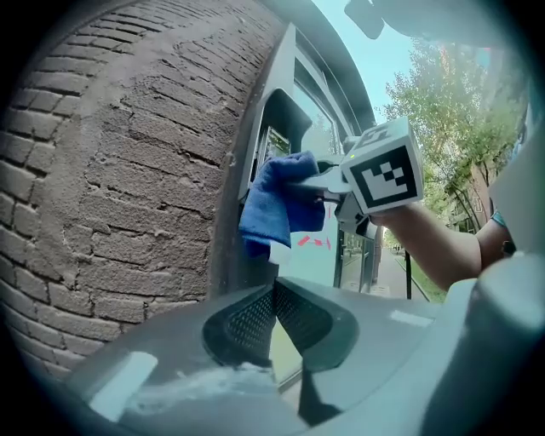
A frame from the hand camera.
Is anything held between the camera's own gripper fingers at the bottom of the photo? No, they look empty
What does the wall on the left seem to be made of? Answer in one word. Brick
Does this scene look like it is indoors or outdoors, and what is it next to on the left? Outdoors, beside a brick wall
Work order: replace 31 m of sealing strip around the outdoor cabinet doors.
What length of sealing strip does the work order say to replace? The work order says to replace 31 m of sealing strip.
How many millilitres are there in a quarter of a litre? 250 millilitres
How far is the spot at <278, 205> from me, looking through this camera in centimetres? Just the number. 18.1
